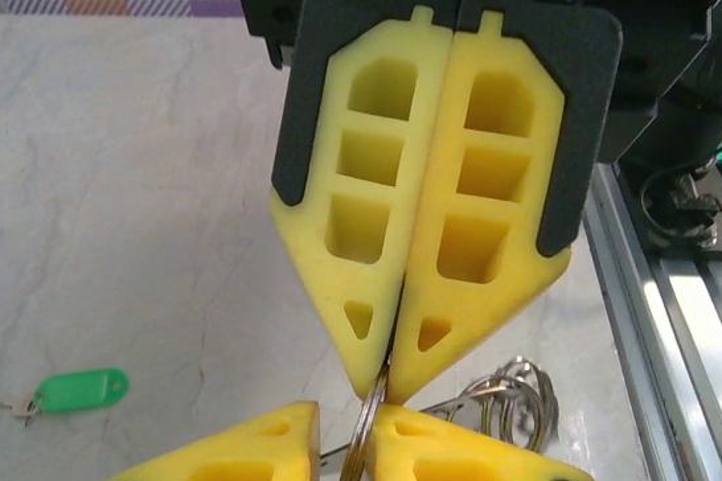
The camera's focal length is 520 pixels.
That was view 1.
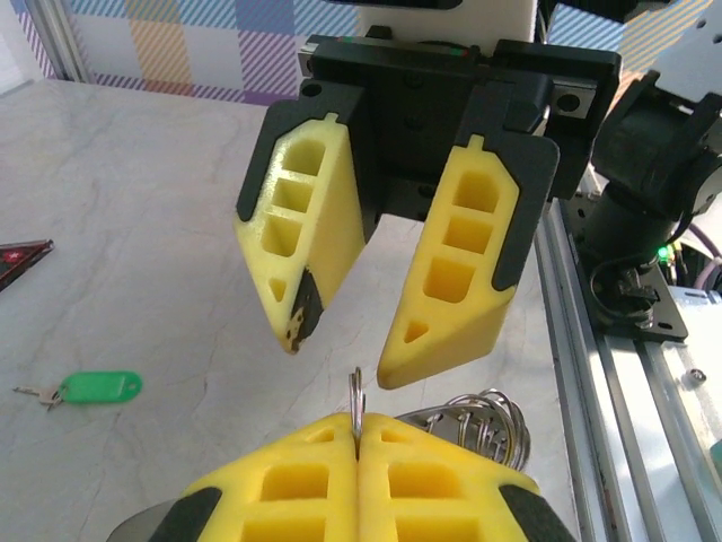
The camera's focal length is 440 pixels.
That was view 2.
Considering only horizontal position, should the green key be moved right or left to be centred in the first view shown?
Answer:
right
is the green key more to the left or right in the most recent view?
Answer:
left
